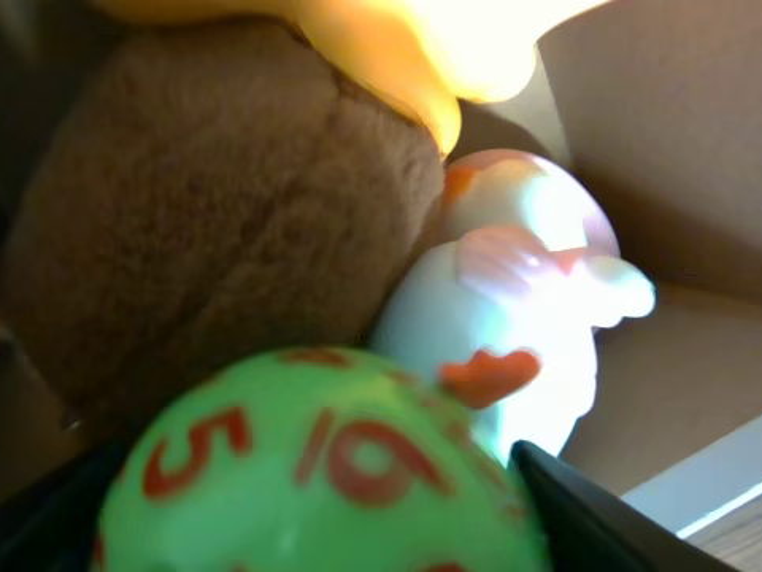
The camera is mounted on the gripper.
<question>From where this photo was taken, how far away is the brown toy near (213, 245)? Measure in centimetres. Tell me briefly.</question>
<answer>That's 9.1 centimetres.</answer>
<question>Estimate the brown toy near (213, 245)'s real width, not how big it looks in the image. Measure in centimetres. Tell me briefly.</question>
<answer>6.7 centimetres or so.</answer>
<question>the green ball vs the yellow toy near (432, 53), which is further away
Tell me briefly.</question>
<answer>It's the yellow toy.</answer>
